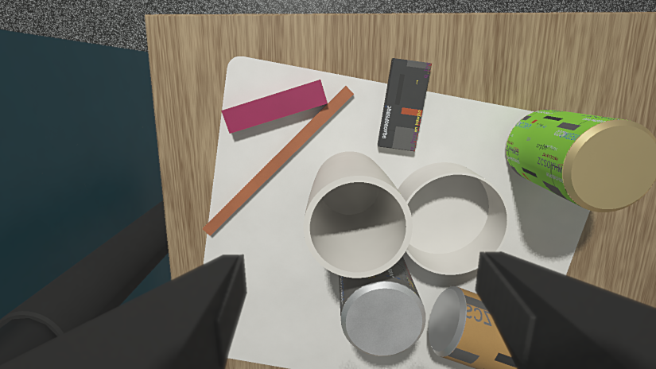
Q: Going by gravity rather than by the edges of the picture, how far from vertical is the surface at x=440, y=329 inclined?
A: 0°.
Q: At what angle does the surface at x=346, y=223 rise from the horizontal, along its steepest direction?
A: 87°.
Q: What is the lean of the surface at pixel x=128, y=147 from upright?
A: 0°.
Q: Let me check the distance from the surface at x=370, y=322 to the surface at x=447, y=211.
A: 15.5 centimetres.
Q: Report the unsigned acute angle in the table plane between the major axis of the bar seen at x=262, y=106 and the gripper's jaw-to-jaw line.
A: 16°.
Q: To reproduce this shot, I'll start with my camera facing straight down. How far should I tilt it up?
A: 15°.
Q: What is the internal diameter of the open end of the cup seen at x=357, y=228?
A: 7.4 centimetres.
